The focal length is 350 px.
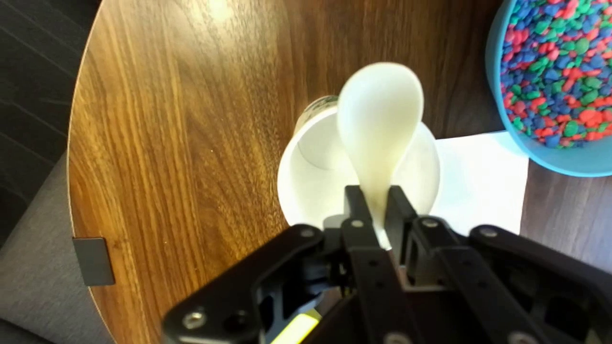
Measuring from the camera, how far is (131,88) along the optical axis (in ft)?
0.87

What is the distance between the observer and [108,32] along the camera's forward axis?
0.25 metres

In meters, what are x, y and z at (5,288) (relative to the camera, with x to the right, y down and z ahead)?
(-0.900, 0.343, 1.043)

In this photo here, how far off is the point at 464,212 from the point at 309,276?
251mm

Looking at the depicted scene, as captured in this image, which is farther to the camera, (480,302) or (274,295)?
(274,295)

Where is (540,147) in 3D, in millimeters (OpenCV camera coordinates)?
(169, -19, 255)

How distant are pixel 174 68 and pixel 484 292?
0.828ft

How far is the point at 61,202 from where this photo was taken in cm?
97.3

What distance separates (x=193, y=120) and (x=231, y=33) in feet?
0.24

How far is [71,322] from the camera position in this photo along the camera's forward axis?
108.3 centimetres

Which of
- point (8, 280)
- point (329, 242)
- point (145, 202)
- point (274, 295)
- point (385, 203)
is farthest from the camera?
point (8, 280)

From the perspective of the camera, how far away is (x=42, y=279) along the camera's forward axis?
3.380ft

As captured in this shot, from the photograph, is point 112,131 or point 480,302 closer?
point 480,302

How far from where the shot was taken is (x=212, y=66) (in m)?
0.26

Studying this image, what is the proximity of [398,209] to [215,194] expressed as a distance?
0.20m

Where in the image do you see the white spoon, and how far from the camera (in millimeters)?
(380, 104), 156 millimeters

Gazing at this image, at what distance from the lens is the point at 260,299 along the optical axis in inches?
3.72

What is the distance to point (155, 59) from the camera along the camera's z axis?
26.0 centimetres
